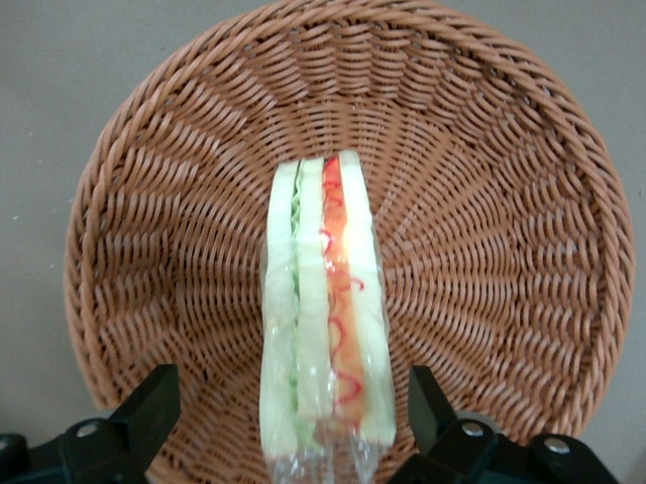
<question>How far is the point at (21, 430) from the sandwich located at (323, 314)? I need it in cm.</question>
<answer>24.1 centimetres.</answer>
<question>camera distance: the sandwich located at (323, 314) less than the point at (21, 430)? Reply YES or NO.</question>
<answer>YES.</answer>
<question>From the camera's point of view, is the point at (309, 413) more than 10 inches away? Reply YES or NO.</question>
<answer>NO.</answer>
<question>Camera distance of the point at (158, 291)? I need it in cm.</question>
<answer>23.5 centimetres.</answer>
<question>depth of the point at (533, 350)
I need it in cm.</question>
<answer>23.6 centimetres.</answer>
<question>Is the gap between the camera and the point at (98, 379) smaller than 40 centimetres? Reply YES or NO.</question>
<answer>YES.</answer>
